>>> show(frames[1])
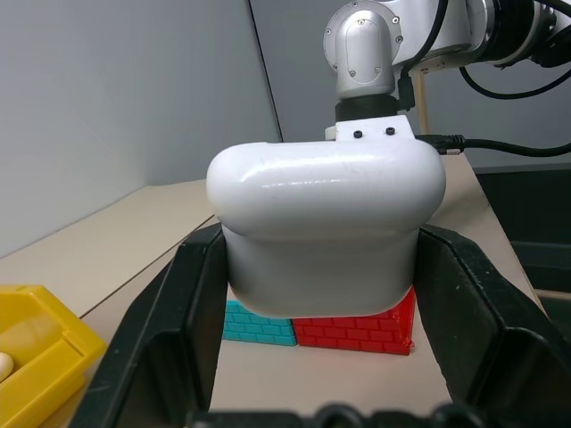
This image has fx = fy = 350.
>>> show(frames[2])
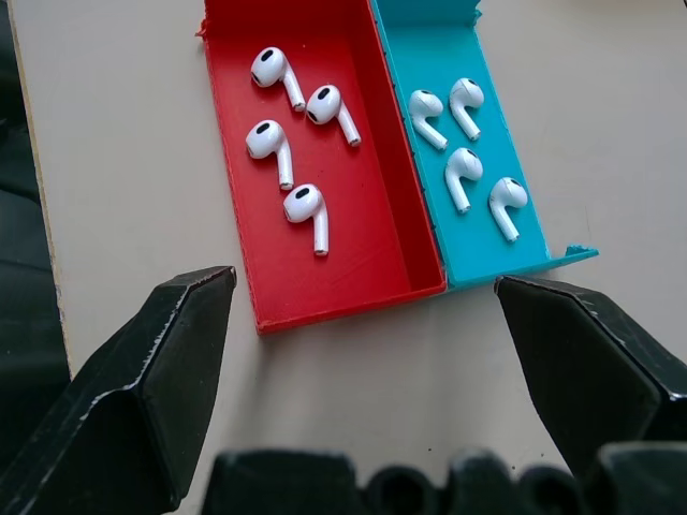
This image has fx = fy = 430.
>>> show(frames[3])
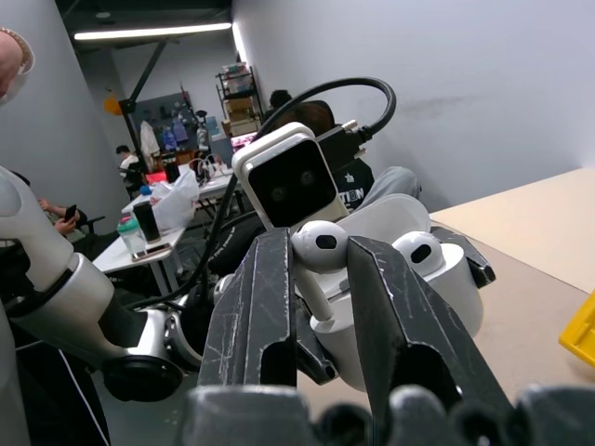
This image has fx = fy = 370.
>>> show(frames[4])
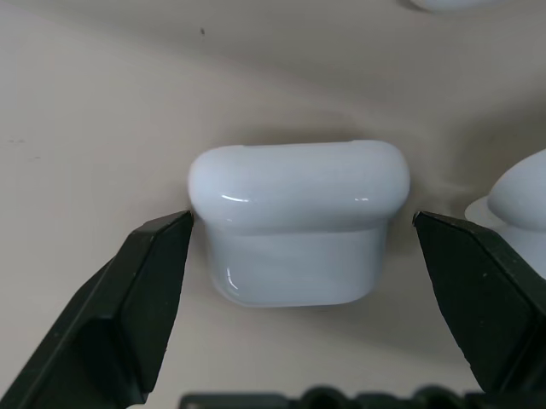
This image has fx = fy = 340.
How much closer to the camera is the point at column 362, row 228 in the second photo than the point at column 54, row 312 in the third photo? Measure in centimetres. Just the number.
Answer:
8.2
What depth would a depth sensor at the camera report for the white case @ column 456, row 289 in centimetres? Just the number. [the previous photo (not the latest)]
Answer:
13.9
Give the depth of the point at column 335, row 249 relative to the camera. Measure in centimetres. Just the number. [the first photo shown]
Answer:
8.4
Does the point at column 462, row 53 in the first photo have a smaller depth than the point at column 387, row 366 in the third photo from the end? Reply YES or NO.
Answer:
NO.
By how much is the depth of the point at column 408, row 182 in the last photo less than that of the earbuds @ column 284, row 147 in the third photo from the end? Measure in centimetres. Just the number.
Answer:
10.3
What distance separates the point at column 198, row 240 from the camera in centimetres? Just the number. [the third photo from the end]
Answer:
17.7
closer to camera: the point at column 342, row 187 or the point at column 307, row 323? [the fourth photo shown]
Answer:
point at column 342, row 187
